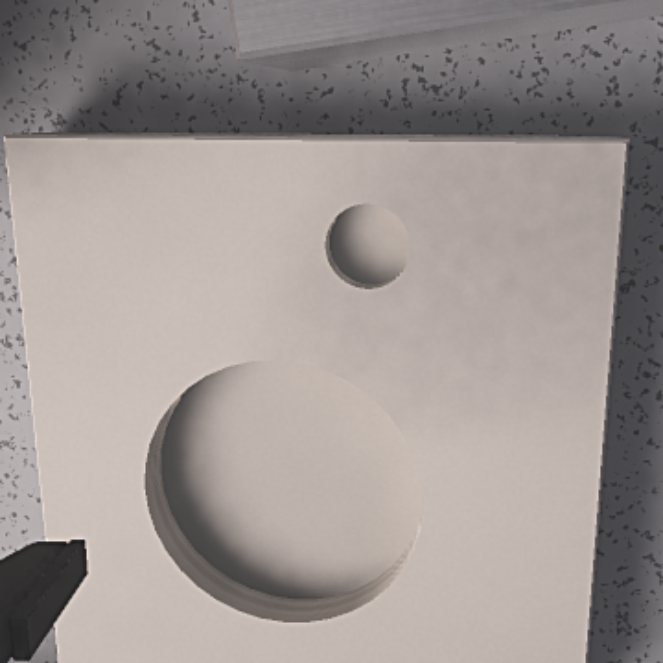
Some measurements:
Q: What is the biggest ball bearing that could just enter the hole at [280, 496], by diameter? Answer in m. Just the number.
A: 0.047
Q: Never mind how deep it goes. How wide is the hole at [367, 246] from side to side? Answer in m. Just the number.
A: 0.013
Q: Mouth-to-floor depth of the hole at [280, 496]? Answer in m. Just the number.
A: 0.007
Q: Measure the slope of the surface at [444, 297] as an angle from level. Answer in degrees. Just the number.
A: 0
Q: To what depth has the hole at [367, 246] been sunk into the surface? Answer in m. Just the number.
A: 0.003
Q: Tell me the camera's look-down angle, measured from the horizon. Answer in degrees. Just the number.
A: 72
